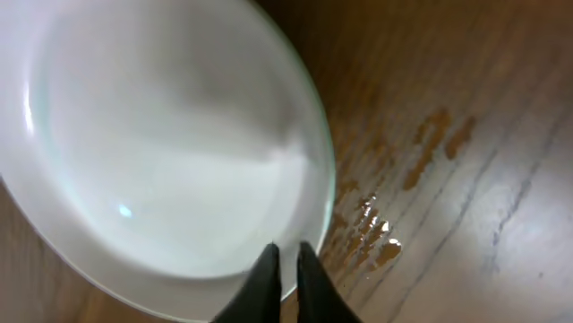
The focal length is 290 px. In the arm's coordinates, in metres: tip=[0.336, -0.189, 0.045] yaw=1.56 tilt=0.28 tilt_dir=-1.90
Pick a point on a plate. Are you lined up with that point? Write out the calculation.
Plate: pixel (167, 160)
Where the gripper would land: (311, 201)
Offset right in the image ≈ -0.079 m
Offset up in the image ≈ 0.012 m
Image right, in the arm's axes = (cos(yaw), sin(yaw)) = (cos(1.56), sin(1.56)) = (0.011, 1.000)
Image up, in the arm's axes = (-sin(yaw), cos(yaw)) = (-1.000, 0.011)
Move = offset right × image right + offset up × image up = -0.079 × (0.011, 1.000) + 0.012 × (-1.000, 0.011) = (-0.013, -0.079) m
Target = tip + move = (0.336, -0.189) + (-0.013, -0.079) = (0.323, -0.268) m
Length of the move = √((-0.013)² + (-0.079)²) = 0.080 m
Lined up (within 0.02 m)? 0.080 ≥ 0.02, so no
